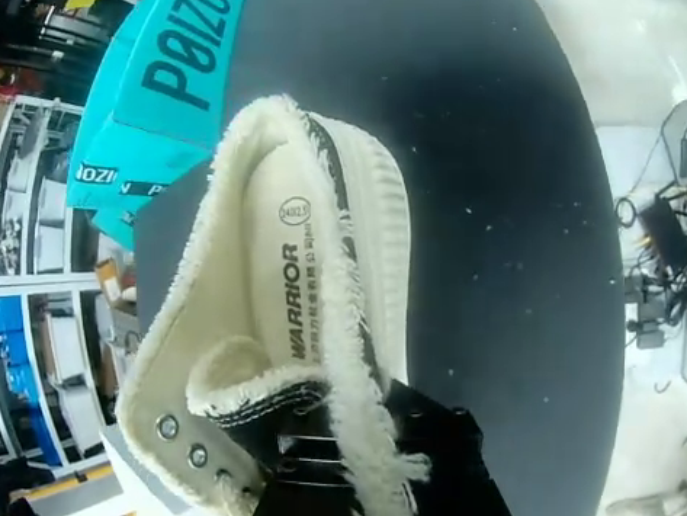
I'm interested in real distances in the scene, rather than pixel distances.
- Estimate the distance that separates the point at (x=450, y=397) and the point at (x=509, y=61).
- 27.7 centimetres
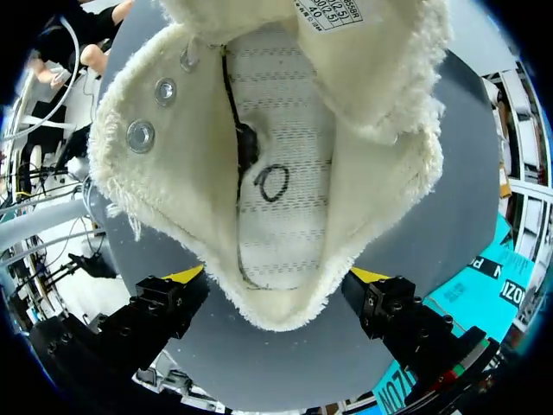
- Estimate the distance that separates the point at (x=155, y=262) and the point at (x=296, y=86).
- 19.6 centimetres
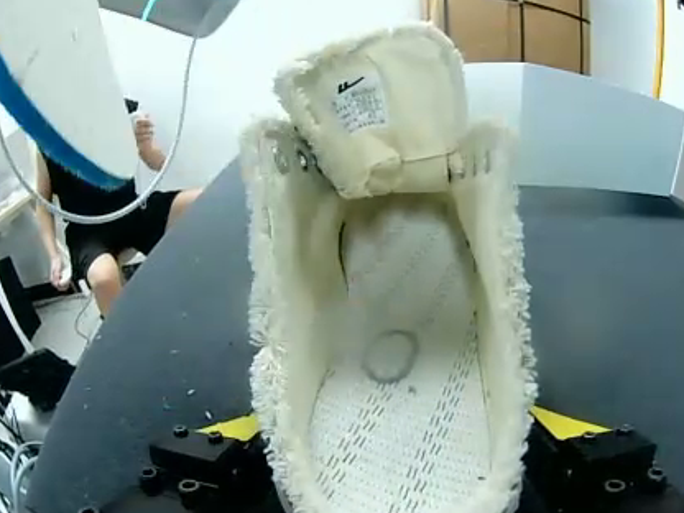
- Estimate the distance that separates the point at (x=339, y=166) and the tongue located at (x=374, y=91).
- 3.2 centimetres
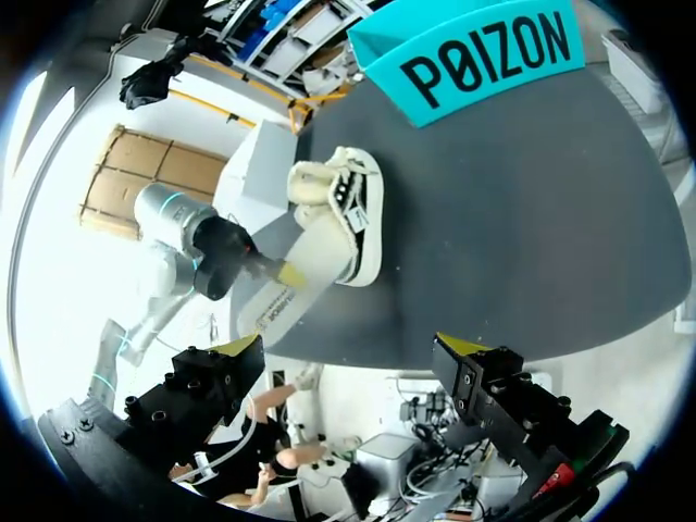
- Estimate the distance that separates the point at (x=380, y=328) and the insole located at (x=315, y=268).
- 13.2 centimetres
